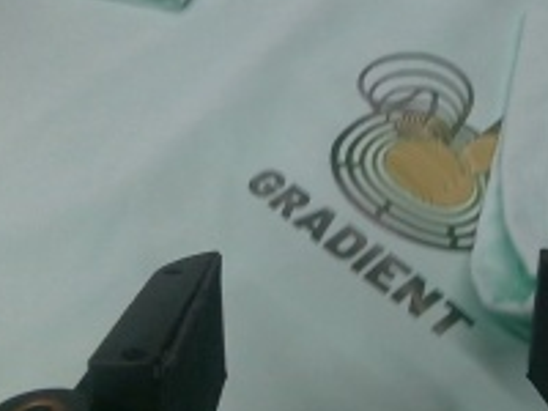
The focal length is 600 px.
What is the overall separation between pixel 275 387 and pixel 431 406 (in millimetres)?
35

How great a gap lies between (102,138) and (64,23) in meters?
0.057

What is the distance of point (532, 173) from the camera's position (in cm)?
15.8

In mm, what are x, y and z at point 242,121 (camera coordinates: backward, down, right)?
(-178, -24, -9)

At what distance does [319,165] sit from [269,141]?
0.055 feet

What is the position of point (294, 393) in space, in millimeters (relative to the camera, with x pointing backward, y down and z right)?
(-130, 42, 5)

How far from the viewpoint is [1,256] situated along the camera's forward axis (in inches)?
6.19

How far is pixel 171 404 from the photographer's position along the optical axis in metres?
0.067

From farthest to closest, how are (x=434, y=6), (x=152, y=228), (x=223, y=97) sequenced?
(x=434, y=6), (x=223, y=97), (x=152, y=228)

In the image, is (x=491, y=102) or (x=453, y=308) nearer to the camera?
(x=453, y=308)

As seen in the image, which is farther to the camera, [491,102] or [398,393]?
[491,102]

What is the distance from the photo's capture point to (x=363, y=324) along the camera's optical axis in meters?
0.138

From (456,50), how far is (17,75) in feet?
0.458

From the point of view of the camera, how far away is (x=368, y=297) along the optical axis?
0.142 metres

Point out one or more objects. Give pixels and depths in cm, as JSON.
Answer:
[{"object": "word GRADIENT", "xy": [346, 242], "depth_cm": 15.2}]

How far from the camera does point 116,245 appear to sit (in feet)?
0.513

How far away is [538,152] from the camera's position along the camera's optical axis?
16.3cm

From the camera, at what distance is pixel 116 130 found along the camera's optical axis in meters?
0.180
